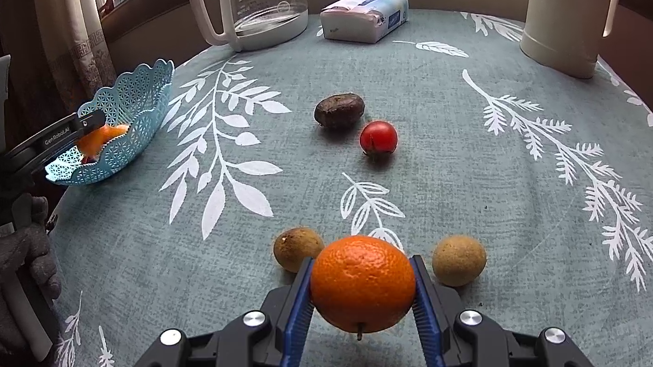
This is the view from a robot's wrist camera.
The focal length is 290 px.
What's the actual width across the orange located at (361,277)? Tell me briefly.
Around 37 millimeters across.

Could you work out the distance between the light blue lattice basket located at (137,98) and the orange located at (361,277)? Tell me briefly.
Straight line: 421 millimeters.

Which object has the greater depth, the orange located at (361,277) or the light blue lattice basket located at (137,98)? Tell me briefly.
Farther: the light blue lattice basket

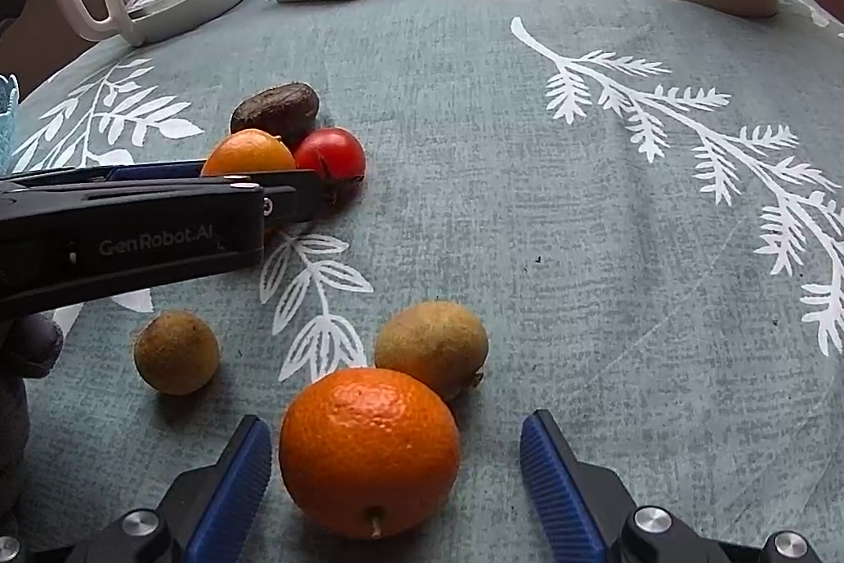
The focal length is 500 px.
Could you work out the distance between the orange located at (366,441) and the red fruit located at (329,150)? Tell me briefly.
Straight line: 122 millimeters.

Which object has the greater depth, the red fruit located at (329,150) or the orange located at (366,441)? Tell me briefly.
Farther: the red fruit

